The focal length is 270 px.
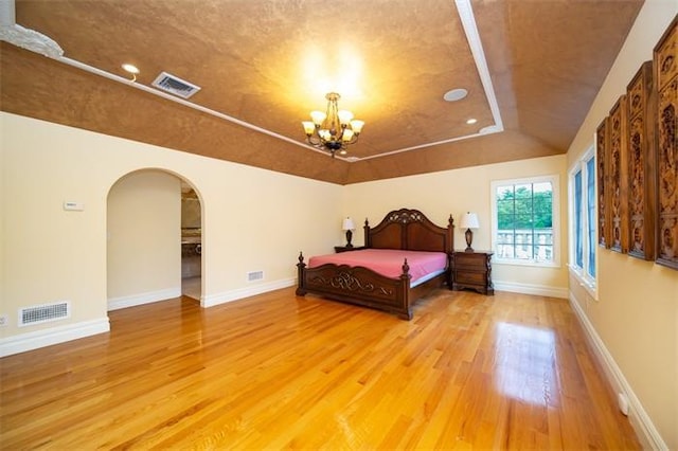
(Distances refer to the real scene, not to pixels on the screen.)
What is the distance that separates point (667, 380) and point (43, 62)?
4907 millimetres

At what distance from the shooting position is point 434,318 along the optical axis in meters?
3.55

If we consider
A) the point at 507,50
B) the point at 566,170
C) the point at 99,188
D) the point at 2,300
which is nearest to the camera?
the point at 507,50

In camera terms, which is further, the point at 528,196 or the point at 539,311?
the point at 528,196

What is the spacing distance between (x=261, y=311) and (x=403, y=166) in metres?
4.01

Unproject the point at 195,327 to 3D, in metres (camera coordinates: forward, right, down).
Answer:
(3.32, -1.80, 1.28)

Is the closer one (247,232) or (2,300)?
(2,300)

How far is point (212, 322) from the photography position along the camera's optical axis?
3490 mm

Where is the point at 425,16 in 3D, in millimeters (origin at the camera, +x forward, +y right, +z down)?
(1850, 601, -1457)

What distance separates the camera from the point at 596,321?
2580 millimetres

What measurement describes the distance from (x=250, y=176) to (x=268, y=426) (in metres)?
4.02

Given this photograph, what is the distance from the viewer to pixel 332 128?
304 centimetres

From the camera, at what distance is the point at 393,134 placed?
430 cm

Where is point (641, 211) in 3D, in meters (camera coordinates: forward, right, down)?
(1.52, 1.73, -0.08)

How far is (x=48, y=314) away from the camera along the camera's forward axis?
286cm

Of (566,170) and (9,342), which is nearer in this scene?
(9,342)

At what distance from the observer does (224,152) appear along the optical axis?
4.26m

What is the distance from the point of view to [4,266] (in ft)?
8.61

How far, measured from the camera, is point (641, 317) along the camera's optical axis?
1.60 m

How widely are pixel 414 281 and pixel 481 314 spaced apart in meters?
0.98

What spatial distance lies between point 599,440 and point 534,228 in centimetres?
401

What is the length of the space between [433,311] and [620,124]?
2.83 metres

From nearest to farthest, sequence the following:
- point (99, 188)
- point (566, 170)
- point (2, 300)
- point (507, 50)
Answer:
point (507, 50) → point (2, 300) → point (99, 188) → point (566, 170)
